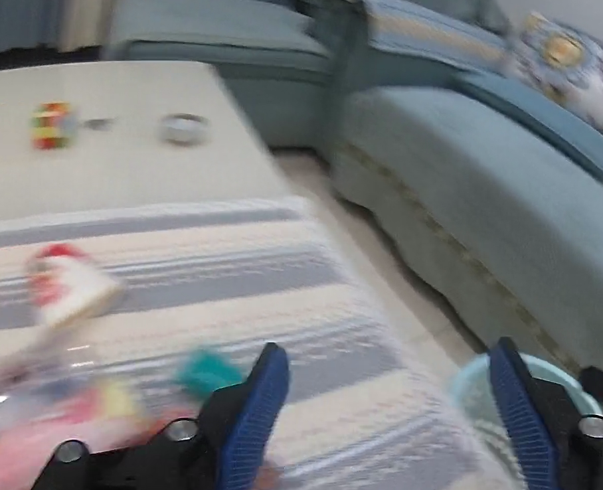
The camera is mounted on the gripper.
Need depth of pixel (143, 279) from the camera. Report lengths in meters. Roughly is fine.
=> 0.39 meters
How far is the colourful cube at (52, 126) from me, looking through this camera? Report lengths in meters. Roughly is fine.
=> 0.52 meters
In this photo, does the small round dish at (181, 130) lie less than 1 meter from the point the shot was taken from? Yes or no?
=> Yes
